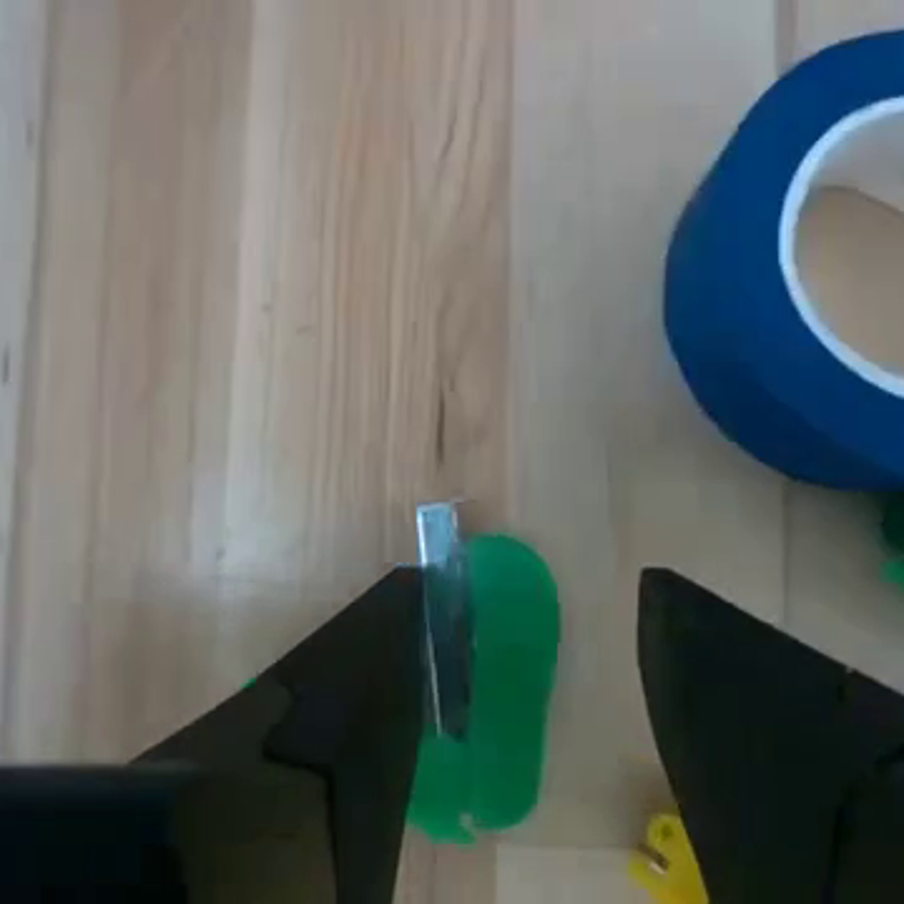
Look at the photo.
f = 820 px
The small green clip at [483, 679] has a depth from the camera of 10.8 cm.
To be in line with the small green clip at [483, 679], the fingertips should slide 0.7 cm to the left.
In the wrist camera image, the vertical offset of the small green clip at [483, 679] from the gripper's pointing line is 0.9 cm down.
